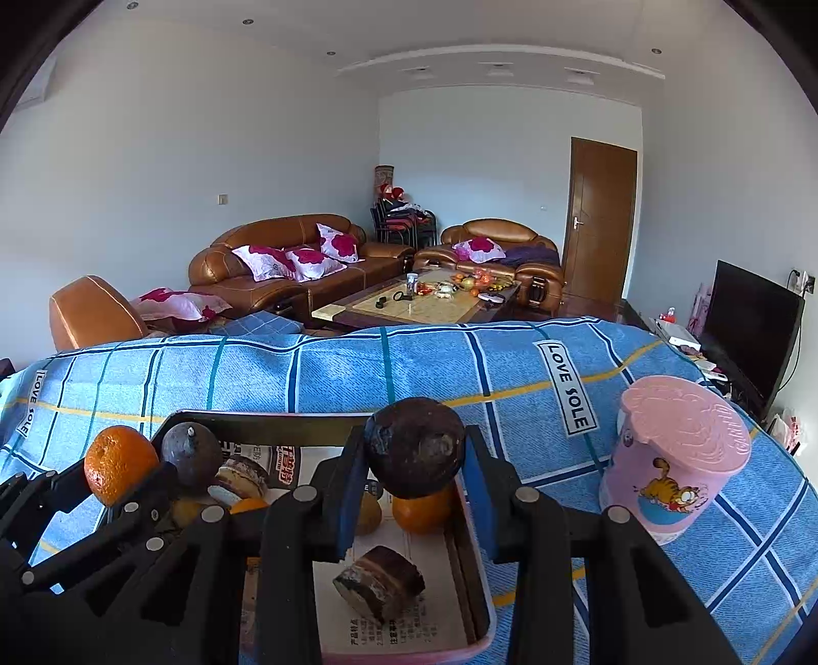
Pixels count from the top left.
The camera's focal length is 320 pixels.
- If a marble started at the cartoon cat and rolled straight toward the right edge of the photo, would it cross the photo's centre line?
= no
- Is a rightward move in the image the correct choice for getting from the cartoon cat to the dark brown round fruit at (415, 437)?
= no
